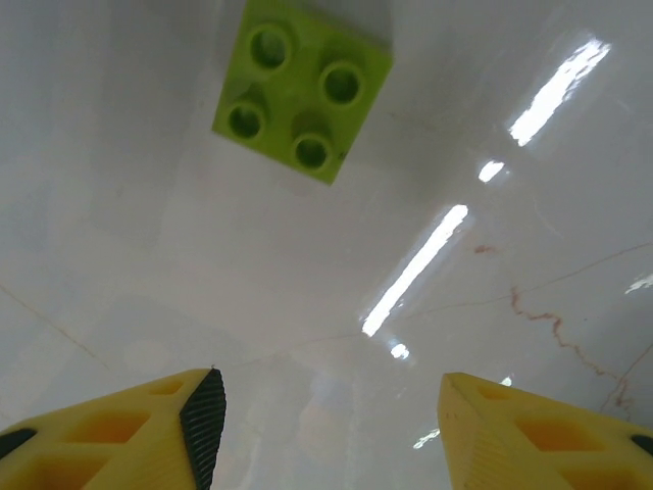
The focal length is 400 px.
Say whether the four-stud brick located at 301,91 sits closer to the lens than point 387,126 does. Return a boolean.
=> True
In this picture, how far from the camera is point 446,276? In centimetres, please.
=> 13.0 centimetres.
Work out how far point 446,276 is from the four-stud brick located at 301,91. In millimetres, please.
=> 77 millimetres.
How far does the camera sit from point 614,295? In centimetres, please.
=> 12.6 centimetres.
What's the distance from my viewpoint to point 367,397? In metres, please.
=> 0.173 metres.
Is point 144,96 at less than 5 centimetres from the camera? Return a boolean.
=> False
